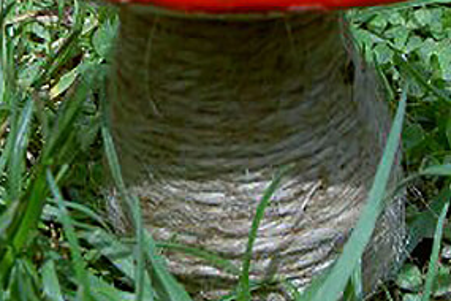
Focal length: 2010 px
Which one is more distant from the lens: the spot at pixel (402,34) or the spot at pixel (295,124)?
The spot at pixel (402,34).
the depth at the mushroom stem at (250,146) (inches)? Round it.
Approximately 23 inches.
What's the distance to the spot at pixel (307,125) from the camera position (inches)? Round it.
Approximately 23 inches.
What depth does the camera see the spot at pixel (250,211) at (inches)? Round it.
Approximately 23 inches.
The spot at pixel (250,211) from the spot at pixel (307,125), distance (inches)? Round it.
Approximately 1 inch.
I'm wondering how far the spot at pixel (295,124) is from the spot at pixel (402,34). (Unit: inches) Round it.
Approximately 7 inches.
